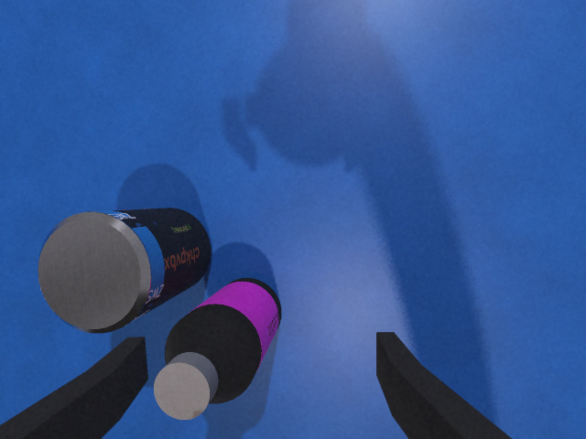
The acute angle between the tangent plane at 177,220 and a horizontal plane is 90°.
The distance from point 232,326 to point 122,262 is 74 mm.
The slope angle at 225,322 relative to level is 58°.
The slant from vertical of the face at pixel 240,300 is 0°.
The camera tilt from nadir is 8°.
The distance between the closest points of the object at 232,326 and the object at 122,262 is 19 mm.
